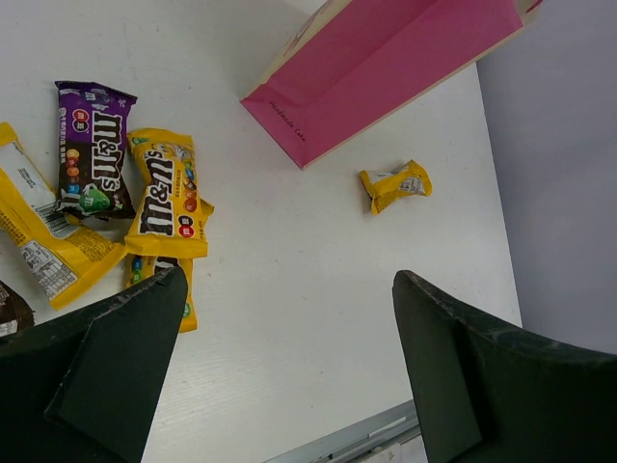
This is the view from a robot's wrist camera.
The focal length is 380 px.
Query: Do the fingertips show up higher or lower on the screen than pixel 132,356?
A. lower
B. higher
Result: B.
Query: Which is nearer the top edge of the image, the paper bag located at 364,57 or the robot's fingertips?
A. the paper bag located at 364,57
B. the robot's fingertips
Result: A.
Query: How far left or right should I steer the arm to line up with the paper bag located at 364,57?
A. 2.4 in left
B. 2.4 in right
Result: B.
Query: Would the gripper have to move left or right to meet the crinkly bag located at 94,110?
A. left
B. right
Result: A.
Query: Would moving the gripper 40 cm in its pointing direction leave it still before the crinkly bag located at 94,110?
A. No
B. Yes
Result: A.
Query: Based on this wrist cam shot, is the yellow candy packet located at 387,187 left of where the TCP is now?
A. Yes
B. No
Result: B.
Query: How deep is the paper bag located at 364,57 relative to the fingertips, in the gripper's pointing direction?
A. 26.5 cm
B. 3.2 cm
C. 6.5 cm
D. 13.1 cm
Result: A.
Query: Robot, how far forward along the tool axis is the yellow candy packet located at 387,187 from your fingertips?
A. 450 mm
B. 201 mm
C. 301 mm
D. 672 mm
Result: C.
